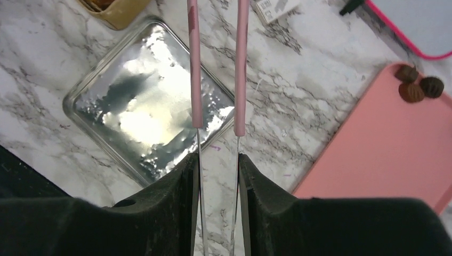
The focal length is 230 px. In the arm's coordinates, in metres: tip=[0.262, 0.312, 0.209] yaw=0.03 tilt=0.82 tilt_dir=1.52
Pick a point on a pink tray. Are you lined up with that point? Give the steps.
Pink tray: pixel (385, 159)
Where the gripper would land if lowered straight down: (214, 135)
Error right in the image ≈ 0.267 m
Error up in the image ≈ -0.044 m
Image right, in the arm's axes = (cos(yaw), sin(yaw)) = (cos(0.03), sin(0.03)) = (1.000, 0.030)
Image up, in the arm's axes = (-sin(yaw), cos(yaw)) = (-0.030, 1.000)
Move = error right * image right + error up * image up = 0.267 * (1.000, 0.030) + (-0.044) * (-0.030, 1.000) = (0.268, -0.036) m
New position = tip + move = (0.262, 0.312) + (0.268, -0.036) = (0.530, 0.276) m
Length of the move = sqrt(0.268^2 + (-0.036)^2) = 0.270 m
Lined up (within 0.02 m)? 0.270 >= 0.02, so no
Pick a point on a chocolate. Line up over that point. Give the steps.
Chocolate: pixel (432, 85)
Where the gripper would land if lowered straight down: (214, 135)
Error right in the image ≈ 0.314 m
Error up in the image ≈ 0.069 m
Image right, in the arm's axes = (cos(yaw), sin(yaw)) = (cos(0.03), sin(0.03)) = (1.000, 0.030)
Image up, in the arm's axes = (-sin(yaw), cos(yaw)) = (-0.030, 1.000)
Move = error right * image right + error up * image up = 0.314 * (1.000, 0.030) + 0.069 * (-0.030, 1.000) = (0.312, 0.078) m
New position = tip + move = (0.262, 0.312) + (0.312, 0.078) = (0.574, 0.390) m
Length of the move = sqrt(0.312^2 + 0.078^2) = 0.322 m
Lined up before moving (within 0.02 m)? 0.322 >= 0.02, so no
